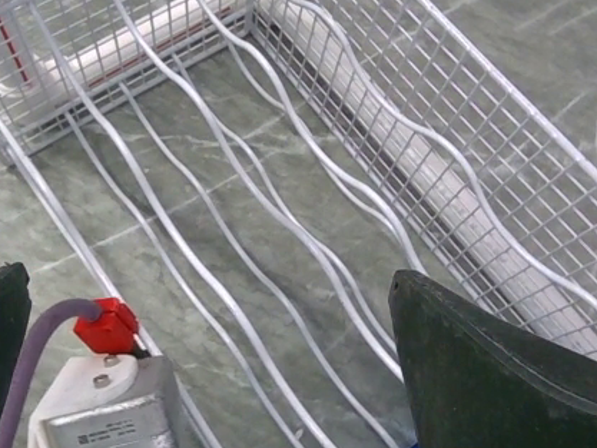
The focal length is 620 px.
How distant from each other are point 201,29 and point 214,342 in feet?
0.702

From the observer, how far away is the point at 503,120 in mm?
455

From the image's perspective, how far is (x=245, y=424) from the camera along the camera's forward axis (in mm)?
352

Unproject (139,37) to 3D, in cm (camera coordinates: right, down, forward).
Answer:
(-9.6, -11.3, 36.4)

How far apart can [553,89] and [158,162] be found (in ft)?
0.956

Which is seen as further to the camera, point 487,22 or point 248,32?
point 487,22

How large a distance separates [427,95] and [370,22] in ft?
0.237

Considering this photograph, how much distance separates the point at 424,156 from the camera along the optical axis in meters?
0.408

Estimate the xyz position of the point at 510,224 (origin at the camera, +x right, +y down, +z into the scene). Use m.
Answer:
(0.137, 0.000, 0.424)

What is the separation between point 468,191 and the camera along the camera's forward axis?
1.315ft

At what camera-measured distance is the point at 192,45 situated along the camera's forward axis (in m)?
0.428

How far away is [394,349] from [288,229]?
9.7 cm

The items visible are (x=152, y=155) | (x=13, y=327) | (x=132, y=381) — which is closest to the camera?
(x=13, y=327)

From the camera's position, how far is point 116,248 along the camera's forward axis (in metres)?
0.376

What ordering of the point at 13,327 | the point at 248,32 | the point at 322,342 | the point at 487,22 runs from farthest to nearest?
the point at 487,22 > the point at 248,32 > the point at 322,342 > the point at 13,327

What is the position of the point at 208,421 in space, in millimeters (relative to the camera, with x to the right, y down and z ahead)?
(-51, 111, 349)

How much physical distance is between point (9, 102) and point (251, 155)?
155mm

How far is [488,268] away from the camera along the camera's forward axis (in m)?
0.398

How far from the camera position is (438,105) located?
450 mm

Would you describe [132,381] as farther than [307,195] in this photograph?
No

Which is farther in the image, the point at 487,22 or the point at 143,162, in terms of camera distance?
the point at 487,22

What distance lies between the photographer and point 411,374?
135mm

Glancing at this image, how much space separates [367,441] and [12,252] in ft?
0.780
